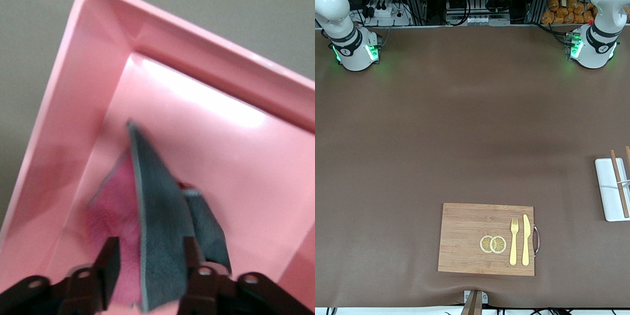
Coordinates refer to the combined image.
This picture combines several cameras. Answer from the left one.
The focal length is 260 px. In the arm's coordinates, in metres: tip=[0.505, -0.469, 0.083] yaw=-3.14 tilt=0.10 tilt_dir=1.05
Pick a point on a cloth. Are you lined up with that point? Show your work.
Cloth: pixel (160, 206)
Spot straight below the gripper: (158, 213)
Gap right in the picture ≈ 0.002 m
Gap up in the picture ≈ 0.005 m
Picture right, in the arm's axes = (cos(yaw), sin(yaw)) = (cos(-3.14), sin(-3.14)) = (-1.000, -0.002)
Picture up, in the arm's axes = (-sin(yaw), cos(yaw)) = (0.002, -1.000)
Move = gap right × picture right + gap up × picture up = 0.002 × (-1.000, -0.002) + 0.005 × (0.002, -1.000) = (-0.002, -0.005) m
Target = tip + move = (0.505, -0.469) + (-0.002, -0.005) = (0.503, -0.474) m
Distance to move = √((-0.002)² + (-0.005)²) = 0.005 m
Lined up (within 0.02 m)? 0.005 < 0.02, so yes
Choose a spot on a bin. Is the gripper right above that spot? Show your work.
Bin: pixel (53, 166)
Spot straight below the gripper: (158, 213)
Gap right in the picture ≈ -0.069 m
Gap up in the picture ≈ 0.048 m
Picture right, in the arm's axes = (cos(yaw), sin(yaw)) = (cos(-3.14), sin(-3.14)) = (-1.000, -0.002)
Picture up, in the arm's axes = (-sin(yaw), cos(yaw)) = (0.002, -1.000)
Move = gap right × picture right + gap up × picture up = -0.069 × (-1.000, -0.002) + 0.048 × (0.002, -1.000) = (0.069, -0.048) m
Target = tip + move = (0.505, -0.469) + (0.069, -0.048) = (0.574, -0.517) m
Distance to move = √(0.069² + (-0.048)²) = 0.084 m
Lined up (within 0.02 m)? 0.084 ≥ 0.02, so no
